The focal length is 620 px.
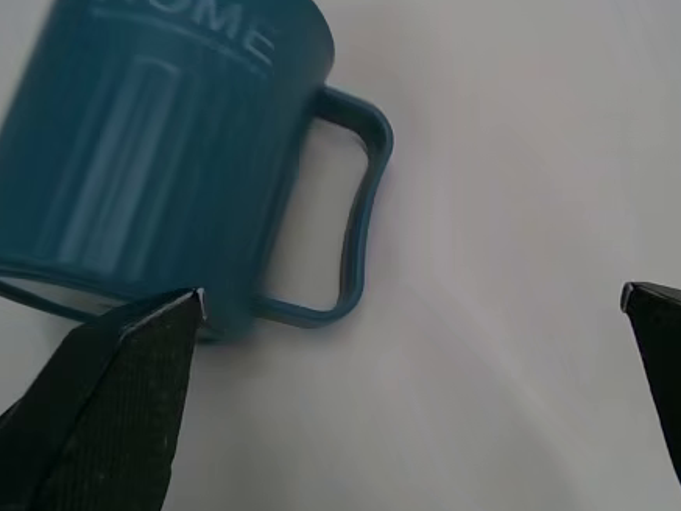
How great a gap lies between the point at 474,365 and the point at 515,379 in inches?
0.43

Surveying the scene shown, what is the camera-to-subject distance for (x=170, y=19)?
0.127 m

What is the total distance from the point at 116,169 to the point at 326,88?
0.069 meters

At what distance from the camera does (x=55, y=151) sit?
0.398 ft

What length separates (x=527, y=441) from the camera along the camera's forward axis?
0.495ft

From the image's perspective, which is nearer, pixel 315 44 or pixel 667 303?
pixel 667 303

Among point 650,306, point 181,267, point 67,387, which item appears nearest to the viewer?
point 67,387

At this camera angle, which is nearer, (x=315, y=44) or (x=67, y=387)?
(x=67, y=387)

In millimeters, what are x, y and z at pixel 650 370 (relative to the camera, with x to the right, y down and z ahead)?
(48, 18, 91)

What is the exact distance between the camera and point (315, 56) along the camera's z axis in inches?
5.93

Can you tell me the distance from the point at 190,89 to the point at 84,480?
0.083 m

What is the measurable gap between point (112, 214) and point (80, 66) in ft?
0.104

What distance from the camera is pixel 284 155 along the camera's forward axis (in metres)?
0.146

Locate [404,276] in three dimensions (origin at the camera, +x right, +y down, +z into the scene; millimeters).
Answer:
(18, 6, 168)

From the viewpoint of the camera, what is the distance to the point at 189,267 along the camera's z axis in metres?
0.126

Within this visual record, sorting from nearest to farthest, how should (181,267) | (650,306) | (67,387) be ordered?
1. (67,387)
2. (650,306)
3. (181,267)

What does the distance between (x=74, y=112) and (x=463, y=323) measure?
10.4 centimetres

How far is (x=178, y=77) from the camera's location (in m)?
0.125

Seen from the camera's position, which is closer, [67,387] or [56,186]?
[67,387]

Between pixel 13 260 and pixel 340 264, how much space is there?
0.079m

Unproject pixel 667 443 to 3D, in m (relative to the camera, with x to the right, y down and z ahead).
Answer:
(0.048, 0.027, 0.086)

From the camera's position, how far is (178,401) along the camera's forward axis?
9.4cm

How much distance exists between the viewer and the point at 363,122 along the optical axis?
176mm
